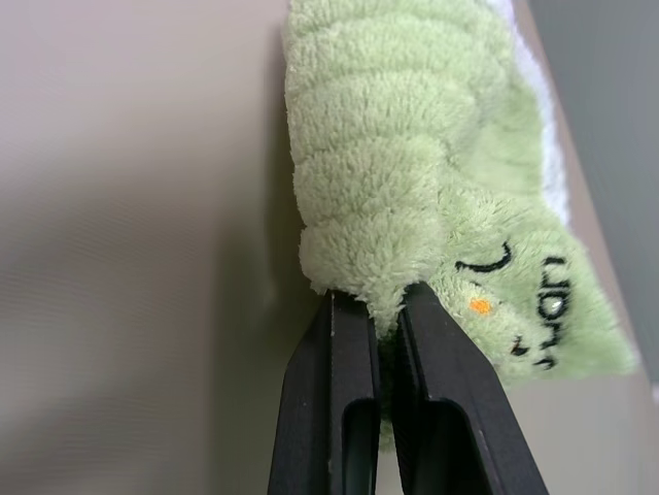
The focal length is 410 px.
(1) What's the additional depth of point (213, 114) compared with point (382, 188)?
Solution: 0.024 m
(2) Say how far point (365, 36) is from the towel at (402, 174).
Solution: 0.034 m
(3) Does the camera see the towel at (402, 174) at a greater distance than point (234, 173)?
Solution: no
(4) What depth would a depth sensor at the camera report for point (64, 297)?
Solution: 0.073 m
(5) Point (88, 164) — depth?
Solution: 0.080 m
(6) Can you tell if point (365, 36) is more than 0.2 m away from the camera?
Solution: no
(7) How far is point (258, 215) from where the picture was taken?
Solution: 0.104 m
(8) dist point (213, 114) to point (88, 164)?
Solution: 0.033 m
